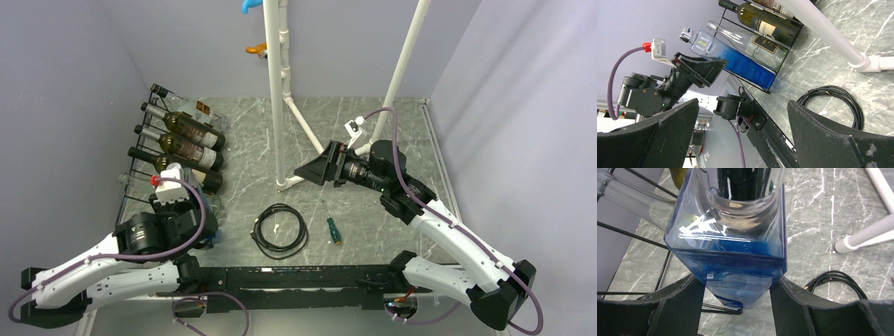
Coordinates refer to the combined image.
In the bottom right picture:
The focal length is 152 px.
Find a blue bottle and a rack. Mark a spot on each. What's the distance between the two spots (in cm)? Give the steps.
Blue bottle: at (730, 255), depth: about 6.6 cm
Rack: at (664, 271), depth: about 36.0 cm
Difference in the image plane: about 19.2 cm
Depth difference = 36.0 - 6.6 = 29.4 cm
Total distance = sqrt(difference in the image plane^2 + depth difference^2) = sqrt(19.2^2 + 29.4^2) = 35.1 cm
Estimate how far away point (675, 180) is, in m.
0.240
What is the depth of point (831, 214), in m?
0.422
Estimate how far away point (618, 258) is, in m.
0.365
